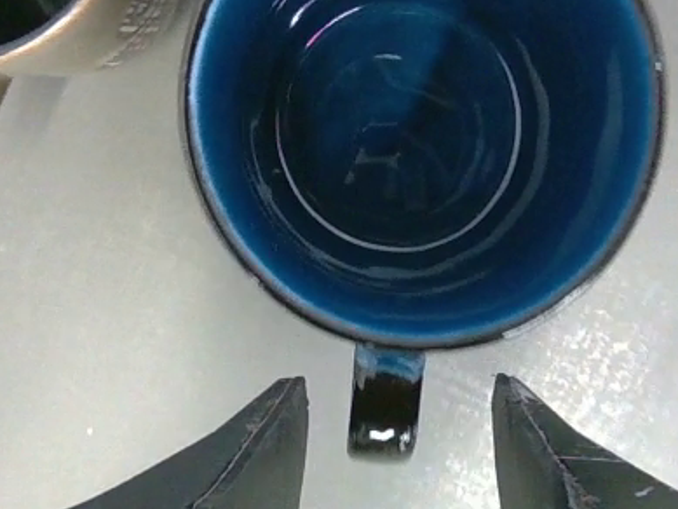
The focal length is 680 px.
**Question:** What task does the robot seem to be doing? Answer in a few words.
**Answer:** Grasping a mug by its handle

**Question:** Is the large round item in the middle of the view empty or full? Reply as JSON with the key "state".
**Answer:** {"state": "empty"}

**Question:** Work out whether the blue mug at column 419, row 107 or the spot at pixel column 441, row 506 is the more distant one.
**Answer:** the spot at pixel column 441, row 506

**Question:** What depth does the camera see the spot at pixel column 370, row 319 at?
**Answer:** 134 millimetres

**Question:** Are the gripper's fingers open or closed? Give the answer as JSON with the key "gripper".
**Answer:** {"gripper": "open"}

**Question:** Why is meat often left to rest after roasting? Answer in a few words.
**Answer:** So it keeps its juices

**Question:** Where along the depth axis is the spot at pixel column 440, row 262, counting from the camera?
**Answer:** 169 millimetres

